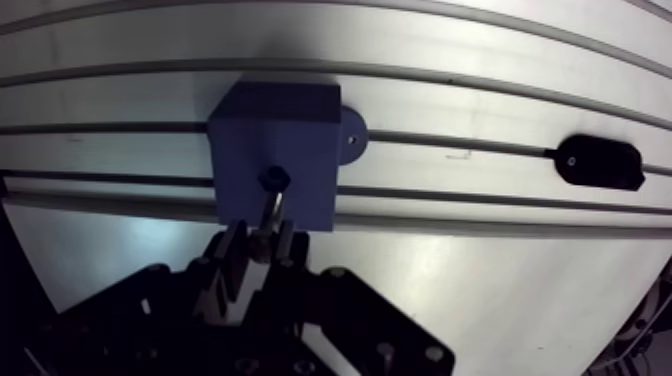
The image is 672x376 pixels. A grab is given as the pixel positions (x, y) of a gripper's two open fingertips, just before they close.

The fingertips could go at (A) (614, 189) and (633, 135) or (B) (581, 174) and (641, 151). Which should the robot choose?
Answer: A

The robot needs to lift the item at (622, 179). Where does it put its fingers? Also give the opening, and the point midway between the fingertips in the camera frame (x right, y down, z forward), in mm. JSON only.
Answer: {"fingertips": [[587, 194], [616, 128]], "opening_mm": 69, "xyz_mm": [240, -32, 278]}

